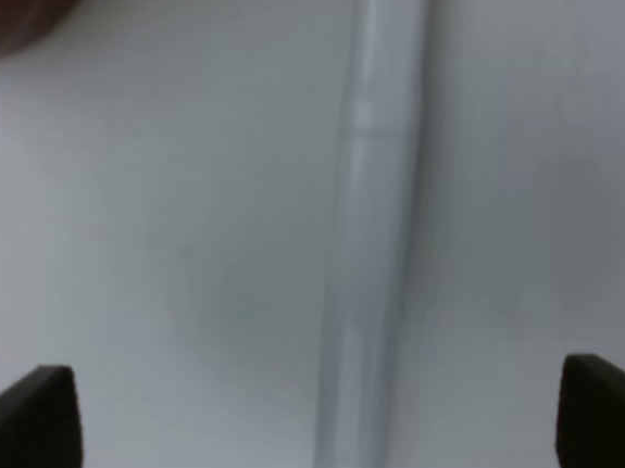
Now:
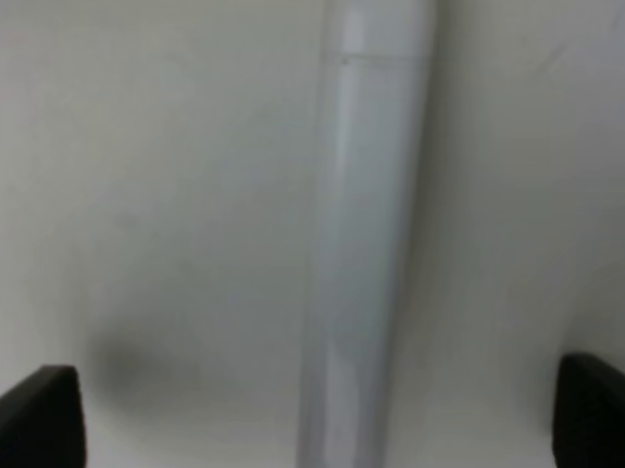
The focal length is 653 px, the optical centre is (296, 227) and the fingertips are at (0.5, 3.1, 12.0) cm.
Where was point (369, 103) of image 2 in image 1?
[373, 164]
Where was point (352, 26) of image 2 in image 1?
[361, 109]
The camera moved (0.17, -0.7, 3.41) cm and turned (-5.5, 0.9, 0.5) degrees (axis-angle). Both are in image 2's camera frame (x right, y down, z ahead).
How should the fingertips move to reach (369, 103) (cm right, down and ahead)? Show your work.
Match in image 1: (373, 164)
Lens distortion: small
Without the rotation = (373, 164) rotated by (5.5, -0.9, -0.5) degrees = (363, 99)
Disparity in x = 363 - 369 = -6 px, too small to triangulate
Depth by eye ≈ 10.5 cm
Right of the camera = (x - centre x) · depth / focal length = (369 - 296) · 10.5 / 653 = 1.2 cm
Down from the camera = (y - centre y) · depth / focal length = (103 - 227) · 10.5 / 653 = -2.0 cm
From the fingertips = (right, down, depth) - fingertips = (1.2, -2.0, 10.5) - (0.5, 3.1, 12.0) = (0.7, -5.1, -1.5) cm
Between the fingers? no
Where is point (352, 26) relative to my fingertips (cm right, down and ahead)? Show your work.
Match in image 1: (361, 109)
Lens distortion: small, but the point shifts too little to triangulate reliably
Depth by eye ≈ 10.3 cm
Right of the camera = (x - centre x) · depth / focal length = (352 - 296) · 10.3 / 653 = 0.9 cm
Down from the camera = (y - centre y) · depth / focal length = (26 - 227) · 10.3 / 653 = -3.2 cm
From the fingertips = (right, down, depth) - fingertips = (0.9, -3.2, 10.3) - (0.5, 3.1, 12.0) = (0.4, -6.3, -1.7) cm
Between the fingers? no
